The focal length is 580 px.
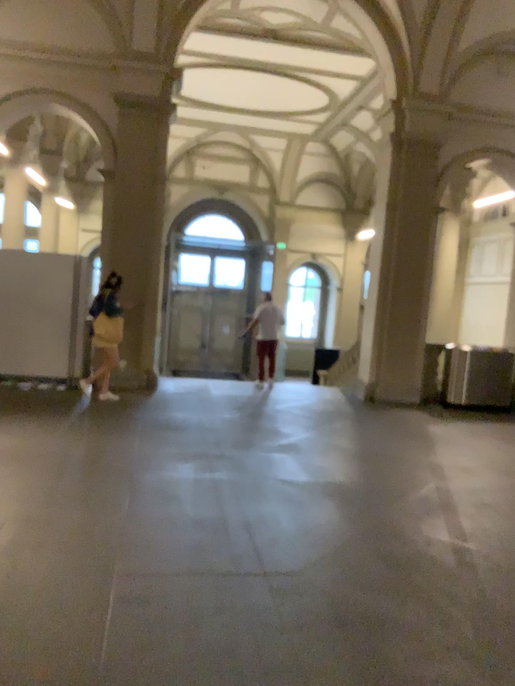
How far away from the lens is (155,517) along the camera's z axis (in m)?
3.86

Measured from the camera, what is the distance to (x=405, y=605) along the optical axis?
2.98 metres

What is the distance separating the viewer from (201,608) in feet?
9.20

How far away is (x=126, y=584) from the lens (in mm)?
2971

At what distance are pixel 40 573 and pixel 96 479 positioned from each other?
144cm

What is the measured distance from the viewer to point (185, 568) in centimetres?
319

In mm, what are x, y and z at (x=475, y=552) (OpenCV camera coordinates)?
(1384, 1352, 3713)

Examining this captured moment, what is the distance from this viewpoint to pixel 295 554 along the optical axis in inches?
137

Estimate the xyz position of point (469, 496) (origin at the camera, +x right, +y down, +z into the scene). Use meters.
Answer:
(1.75, 1.28, 4.80)

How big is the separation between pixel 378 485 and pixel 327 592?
1948 mm

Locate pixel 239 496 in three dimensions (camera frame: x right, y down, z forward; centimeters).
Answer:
(-15, 117, 438)

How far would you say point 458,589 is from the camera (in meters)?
3.20

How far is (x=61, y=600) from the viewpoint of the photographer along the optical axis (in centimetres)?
278

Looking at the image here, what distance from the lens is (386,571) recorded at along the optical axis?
3354 millimetres
